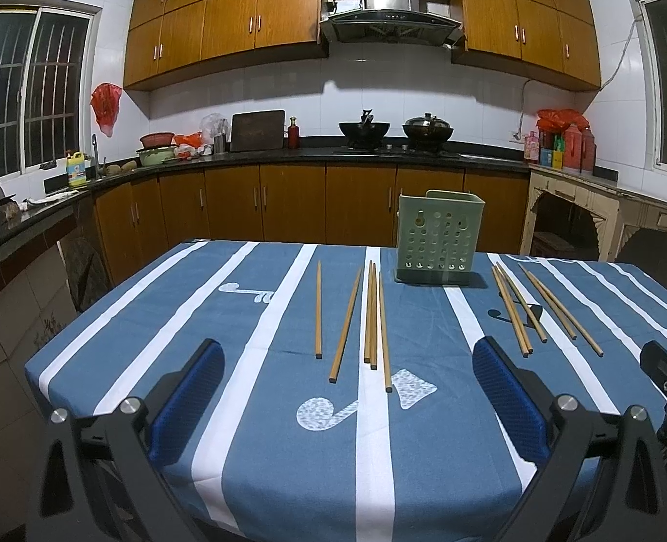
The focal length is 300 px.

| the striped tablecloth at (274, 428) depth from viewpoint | 231 millimeters |
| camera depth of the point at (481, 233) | 1557 millimeters |
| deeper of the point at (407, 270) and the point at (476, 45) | the point at (476, 45) |
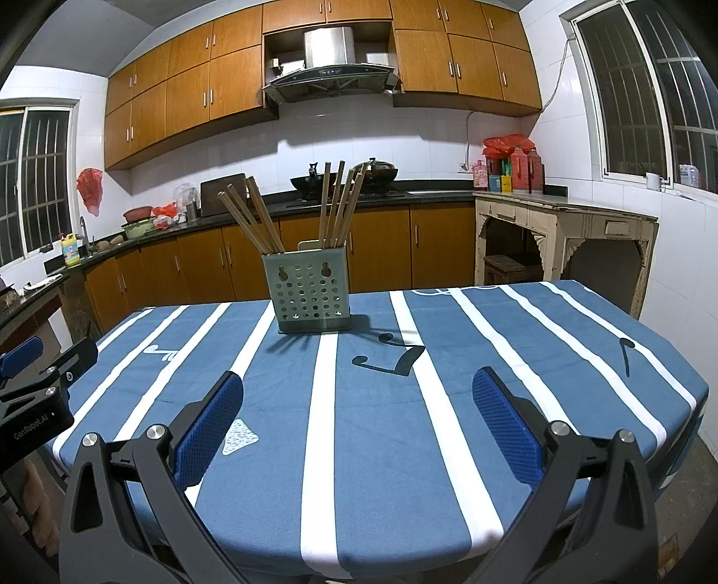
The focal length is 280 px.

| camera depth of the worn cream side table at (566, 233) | 755 millimeters |
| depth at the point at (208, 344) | 438 millimeters |
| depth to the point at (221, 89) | 1345 millimeters |
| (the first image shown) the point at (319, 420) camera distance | 240 millimeters |
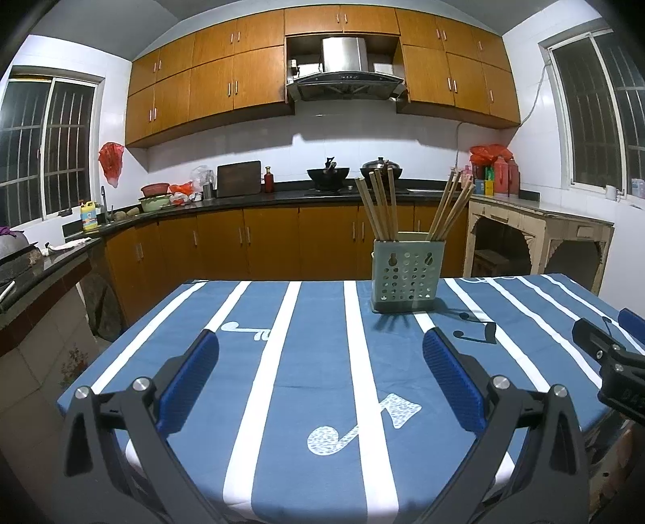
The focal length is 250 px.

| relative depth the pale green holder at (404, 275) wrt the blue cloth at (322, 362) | 96 millimeters |
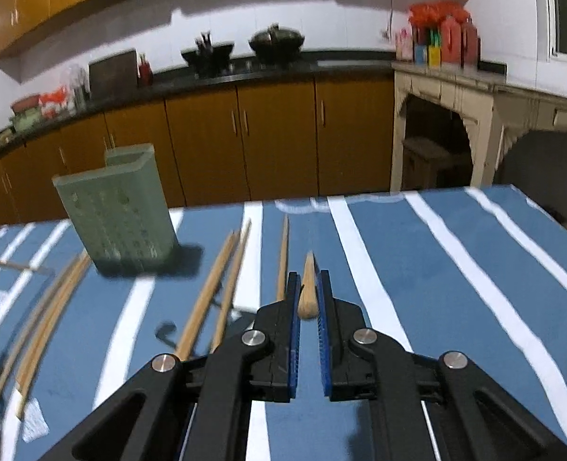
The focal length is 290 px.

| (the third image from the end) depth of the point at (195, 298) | 1693 millimeters |
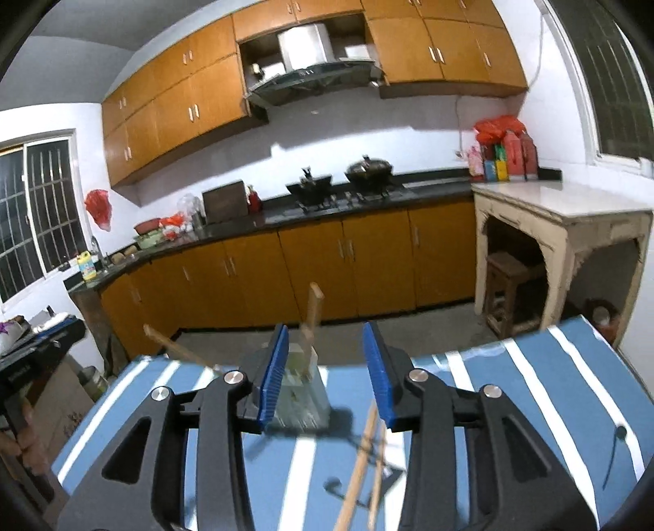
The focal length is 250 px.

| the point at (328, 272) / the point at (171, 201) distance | 1717 millimeters |
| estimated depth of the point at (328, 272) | 1506 millimeters |
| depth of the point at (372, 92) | 1540 millimeters |
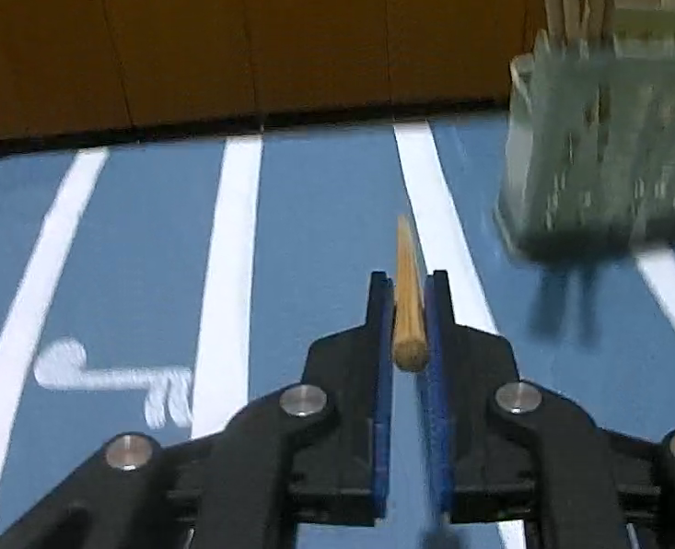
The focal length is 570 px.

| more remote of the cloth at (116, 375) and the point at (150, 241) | the point at (150, 241) |
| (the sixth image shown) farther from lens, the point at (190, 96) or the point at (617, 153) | the point at (190, 96) |
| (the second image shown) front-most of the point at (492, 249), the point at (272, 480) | the point at (272, 480) |
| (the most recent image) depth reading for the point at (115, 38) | 1333 millimeters |
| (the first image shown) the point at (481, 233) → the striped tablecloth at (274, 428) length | 1638 millimeters |
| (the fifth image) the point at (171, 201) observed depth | 2044 millimeters |
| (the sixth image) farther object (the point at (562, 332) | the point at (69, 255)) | the point at (69, 255) |
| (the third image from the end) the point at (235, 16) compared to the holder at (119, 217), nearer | the holder at (119, 217) |
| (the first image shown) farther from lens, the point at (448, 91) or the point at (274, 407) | the point at (448, 91) |
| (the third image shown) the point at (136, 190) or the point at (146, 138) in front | the point at (146, 138) |
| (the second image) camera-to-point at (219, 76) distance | 1300 millimeters |
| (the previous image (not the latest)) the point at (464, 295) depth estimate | 1470 millimeters |
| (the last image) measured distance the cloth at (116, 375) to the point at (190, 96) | 1343 millimeters |
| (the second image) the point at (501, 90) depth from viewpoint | 1369 millimeters |
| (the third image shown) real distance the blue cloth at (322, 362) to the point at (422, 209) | 1434 millimeters |
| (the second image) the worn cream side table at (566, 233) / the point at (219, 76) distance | 2198 millimeters |
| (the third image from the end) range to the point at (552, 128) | 570 millimeters |
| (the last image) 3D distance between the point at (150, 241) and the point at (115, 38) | 1233 millimeters |
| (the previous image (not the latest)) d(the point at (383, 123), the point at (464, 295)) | 1346 millimeters |
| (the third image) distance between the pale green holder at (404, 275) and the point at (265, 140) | 1960 millimeters |
